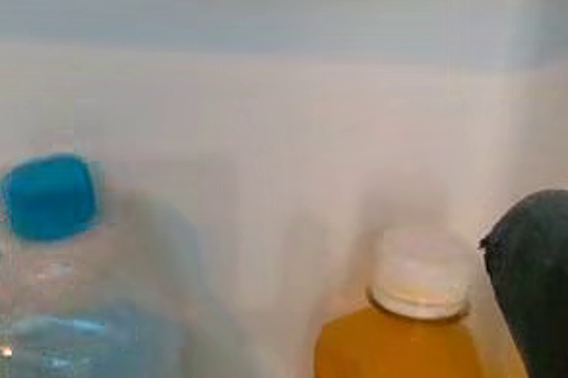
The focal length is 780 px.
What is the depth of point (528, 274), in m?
0.092
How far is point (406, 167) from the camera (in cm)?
23.2
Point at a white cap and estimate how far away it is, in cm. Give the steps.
Position in the image: (423, 264)
Edge pixels: (374, 264), (470, 278)
Size in the image = √((470 - 374)² + (278 - 264)²) = 97 px
Actual size ≈ 2.7 cm
Depth = focal length · actual size / size in the image = 780 · 2.7 / 97 = 21.7 cm
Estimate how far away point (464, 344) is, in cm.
22.1
